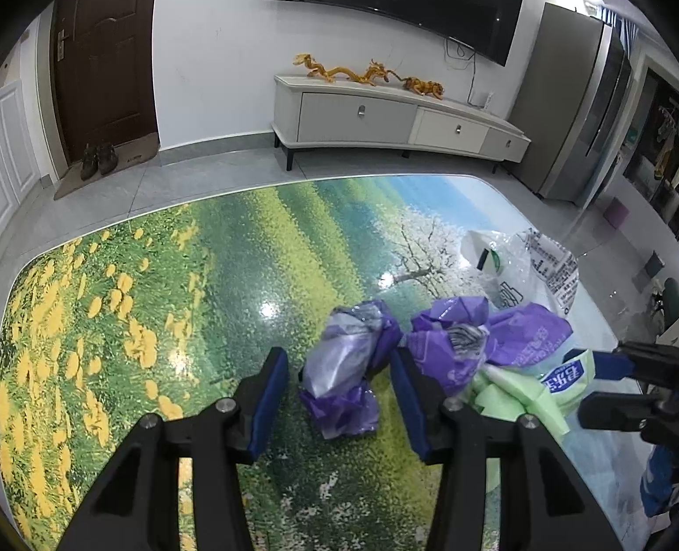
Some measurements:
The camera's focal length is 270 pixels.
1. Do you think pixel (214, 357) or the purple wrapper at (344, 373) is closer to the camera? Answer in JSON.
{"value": "purple wrapper at (344, 373)"}
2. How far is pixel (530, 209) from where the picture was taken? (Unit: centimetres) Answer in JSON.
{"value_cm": 145.5}
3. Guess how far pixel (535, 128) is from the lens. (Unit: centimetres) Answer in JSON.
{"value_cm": 145.5}
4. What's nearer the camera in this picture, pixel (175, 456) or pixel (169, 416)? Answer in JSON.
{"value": "pixel (175, 456)"}
